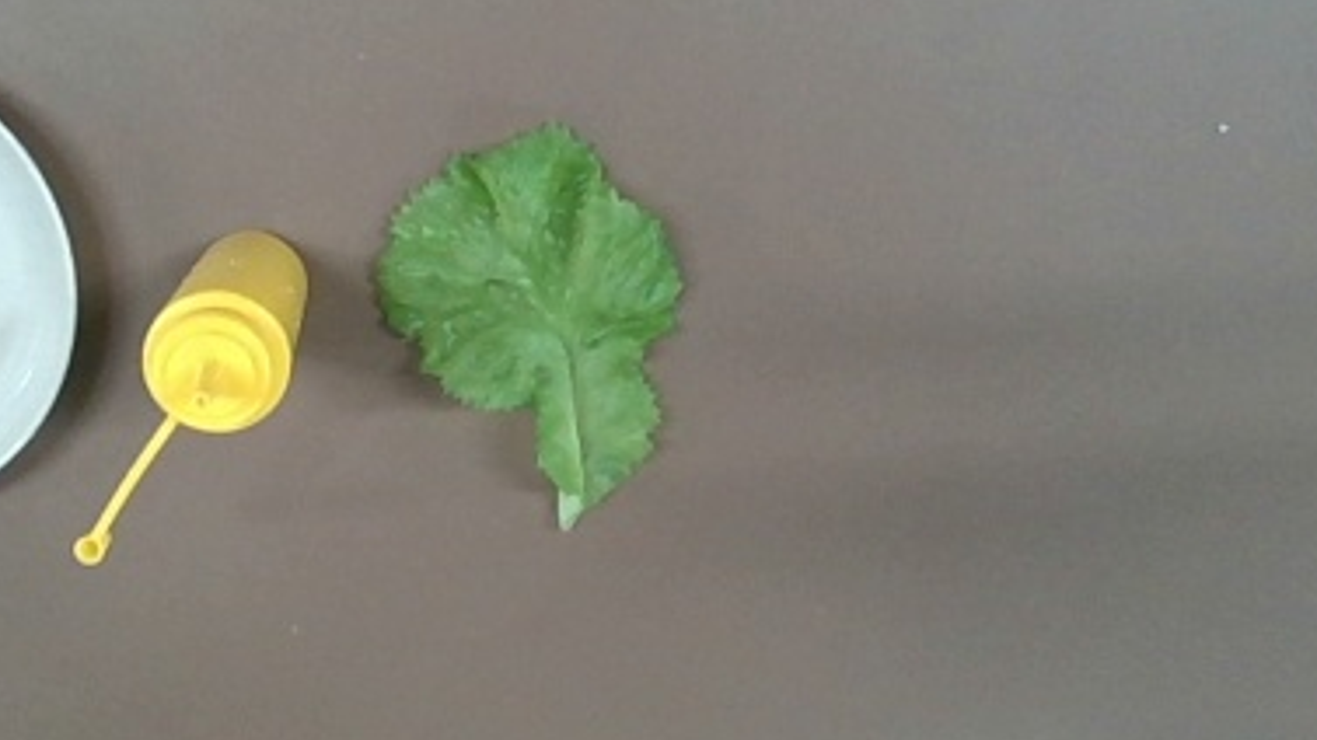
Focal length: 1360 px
From the leaf located at (532,287) to the yellow squeeze bottle located at (221,340) it is 157mm.
The yellow squeeze bottle is at a depth of 430mm.
The leaf is roughly 137mm across.
